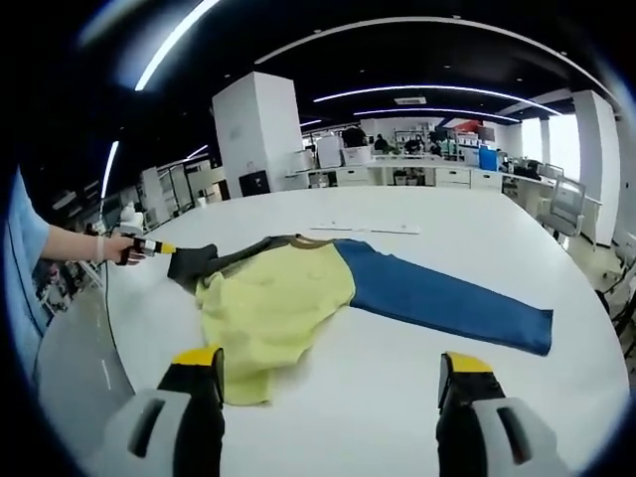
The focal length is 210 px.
Guess how far the point at x=262, y=109 is from the lens. (Unit: metres) Round it.
2.3

distance camera the point at x=446, y=356
(Unit: metres) Round it.
0.1

What's the distance to the point at x=427, y=87 from the camera position? (Unit: metres) Round it.
3.4

is the point at x=335, y=118 behind the point at x=246, y=189 depth-wise
Yes

